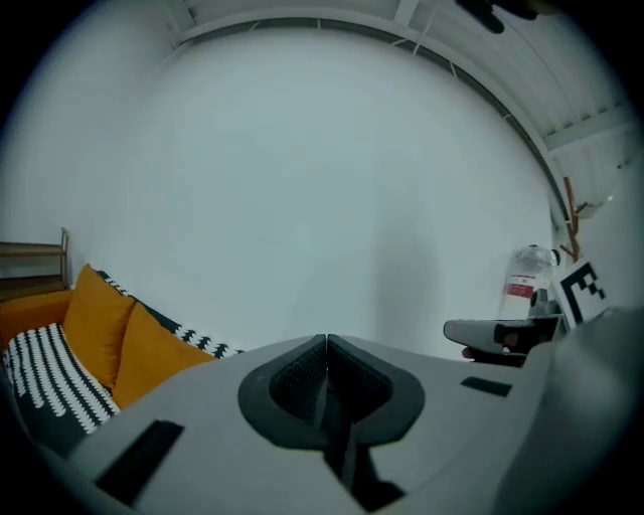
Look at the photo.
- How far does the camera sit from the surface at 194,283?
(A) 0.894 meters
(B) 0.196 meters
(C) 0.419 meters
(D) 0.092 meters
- (C)
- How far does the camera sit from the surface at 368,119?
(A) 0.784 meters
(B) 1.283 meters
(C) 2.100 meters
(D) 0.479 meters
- (D)
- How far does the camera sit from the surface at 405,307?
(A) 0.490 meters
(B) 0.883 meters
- (A)
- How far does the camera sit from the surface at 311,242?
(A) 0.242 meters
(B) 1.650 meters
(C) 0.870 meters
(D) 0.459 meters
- (D)
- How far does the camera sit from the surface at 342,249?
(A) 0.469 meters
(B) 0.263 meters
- (A)
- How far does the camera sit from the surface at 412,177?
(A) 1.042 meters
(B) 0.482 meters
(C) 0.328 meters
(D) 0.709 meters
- (B)
